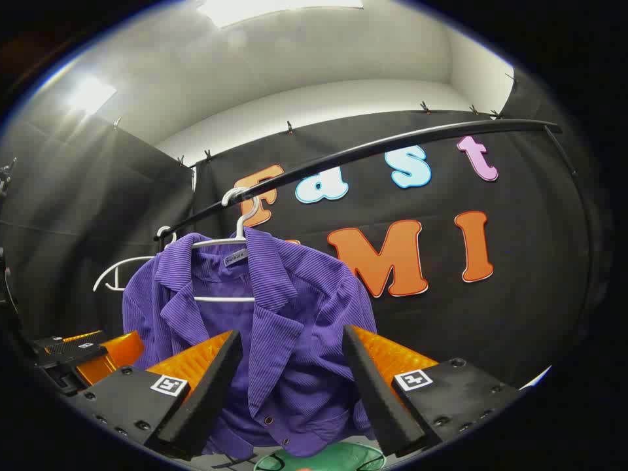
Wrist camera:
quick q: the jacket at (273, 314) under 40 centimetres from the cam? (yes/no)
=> yes
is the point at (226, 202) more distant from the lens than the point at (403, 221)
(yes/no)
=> no
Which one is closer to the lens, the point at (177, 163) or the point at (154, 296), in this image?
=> the point at (154, 296)
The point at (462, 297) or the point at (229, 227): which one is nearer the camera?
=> the point at (462, 297)
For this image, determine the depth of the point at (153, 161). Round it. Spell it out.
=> eighty-six centimetres
